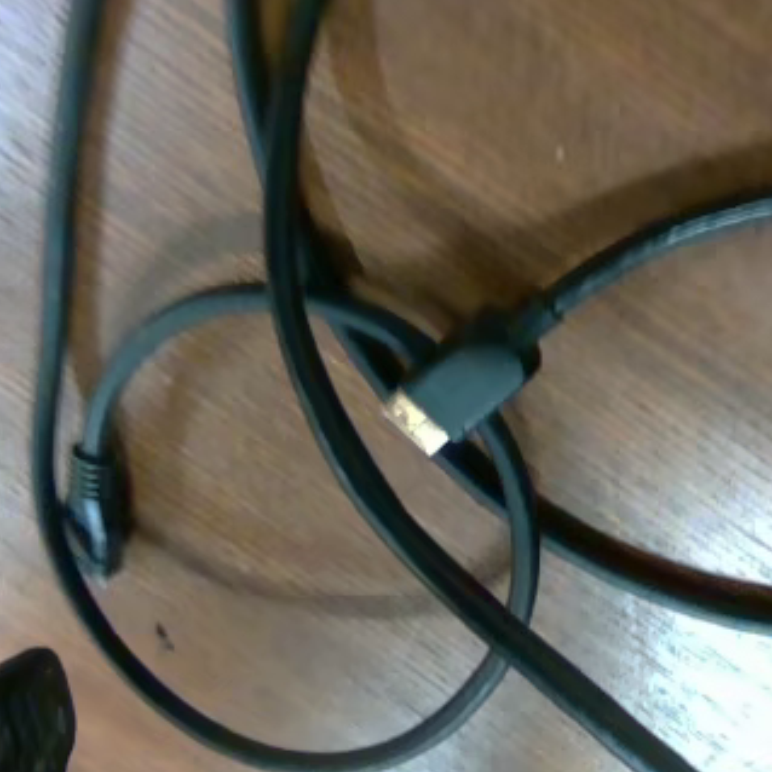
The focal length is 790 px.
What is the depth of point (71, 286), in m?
0.170
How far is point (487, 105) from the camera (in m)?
0.131
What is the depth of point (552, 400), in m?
0.150
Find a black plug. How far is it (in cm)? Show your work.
Pixel: (482, 364)
Edge pixels: (408, 435), (544, 307)
Size in pixels = √((544 − 408)² + (435 − 307)²) = 187 px
Physical size ≈ 3.3 cm
Depth = focal length × physical size / size in pixels = 790 × 3.3 / 187 = 13.9 cm
